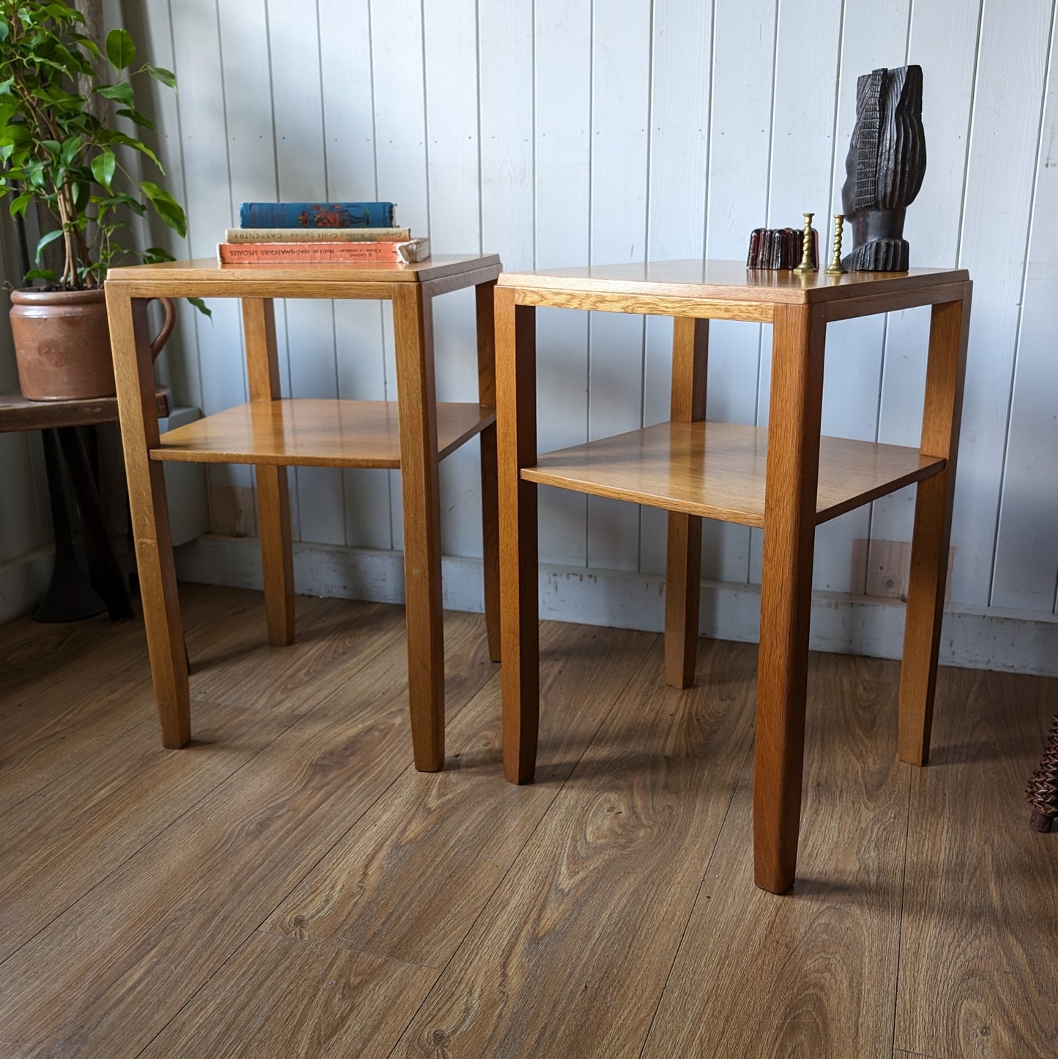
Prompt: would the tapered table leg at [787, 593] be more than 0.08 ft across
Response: Yep.

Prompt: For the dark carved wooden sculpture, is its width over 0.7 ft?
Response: Nope.

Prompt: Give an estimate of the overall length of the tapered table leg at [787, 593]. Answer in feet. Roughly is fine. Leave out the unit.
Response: 2

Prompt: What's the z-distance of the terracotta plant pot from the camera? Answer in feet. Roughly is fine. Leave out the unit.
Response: 7

